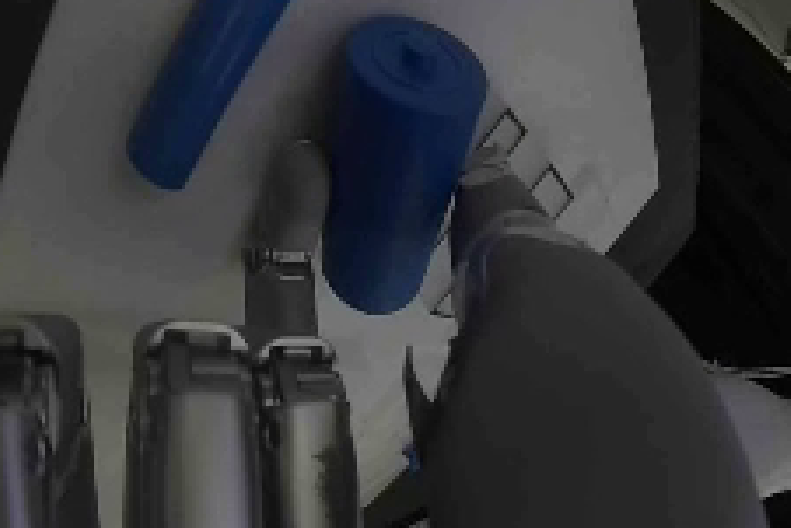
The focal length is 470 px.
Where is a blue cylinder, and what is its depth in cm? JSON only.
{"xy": [393, 162], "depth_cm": 10.2}
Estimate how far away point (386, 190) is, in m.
0.107
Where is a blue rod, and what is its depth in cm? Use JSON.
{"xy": [225, 33], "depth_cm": 8.1}
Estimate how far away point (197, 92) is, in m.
0.085
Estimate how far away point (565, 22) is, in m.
0.147
